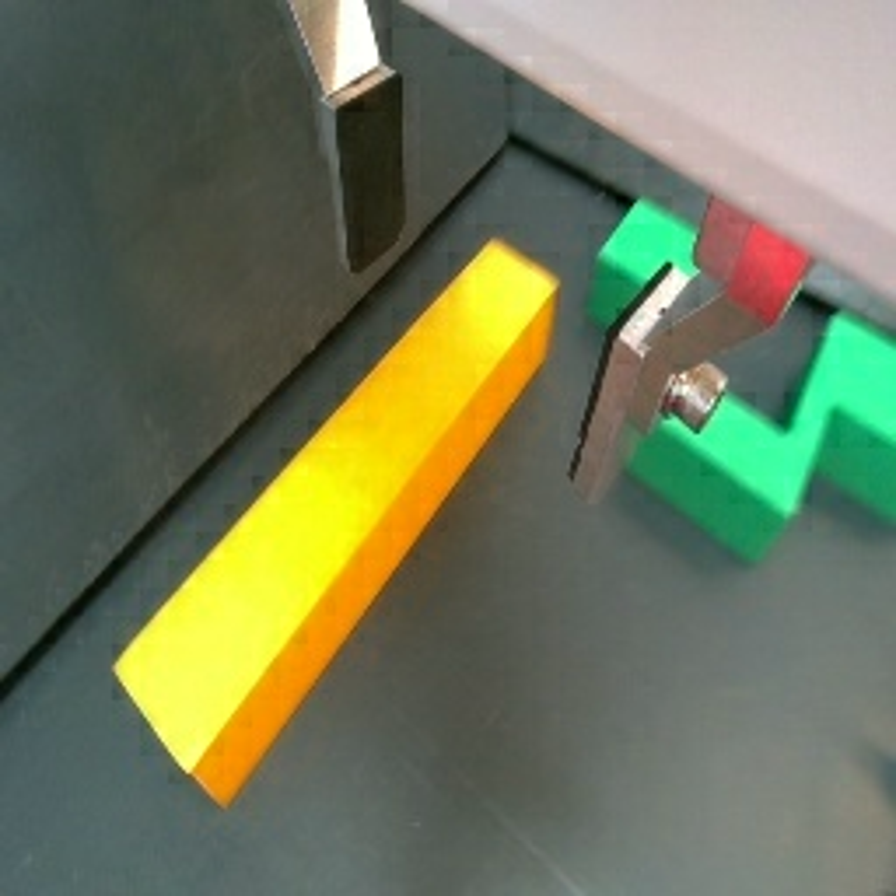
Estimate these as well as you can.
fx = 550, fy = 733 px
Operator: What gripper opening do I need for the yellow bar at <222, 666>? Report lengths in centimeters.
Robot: ~5.2cm
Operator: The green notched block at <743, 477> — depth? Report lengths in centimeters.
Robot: ~20.6cm
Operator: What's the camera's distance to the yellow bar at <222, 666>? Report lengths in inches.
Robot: ~6.4in
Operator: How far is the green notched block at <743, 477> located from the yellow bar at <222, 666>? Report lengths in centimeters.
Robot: ~19.0cm
